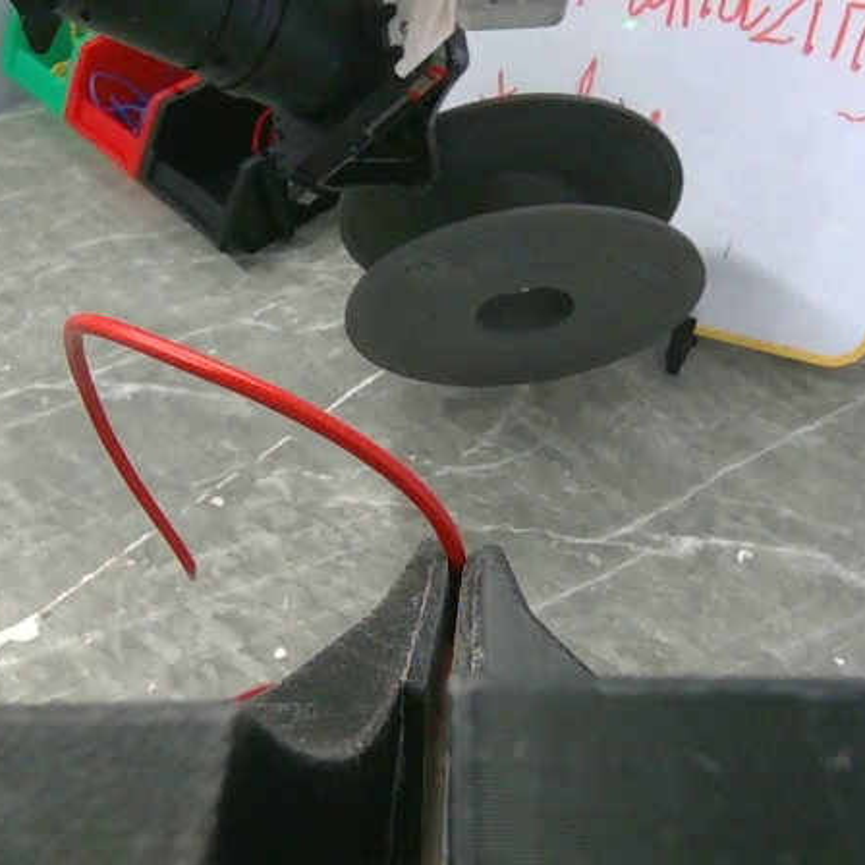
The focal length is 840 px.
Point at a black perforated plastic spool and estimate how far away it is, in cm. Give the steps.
Position in the image: (535, 290)
Endpoints: (346, 311), (704, 279)
Apparent size = sqrt((704 - 346)^2 + (311 - 279)^2) = 359 px
Physical size ≈ 18.8 cm
Depth = focal length * physical size / apparent size = 840 * 18.8 / 359 = 44.0 cm
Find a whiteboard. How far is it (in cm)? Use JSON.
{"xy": [798, 91], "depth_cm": 49.3}
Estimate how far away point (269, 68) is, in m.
0.318
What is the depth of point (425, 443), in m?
0.538
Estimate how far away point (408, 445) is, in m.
0.537
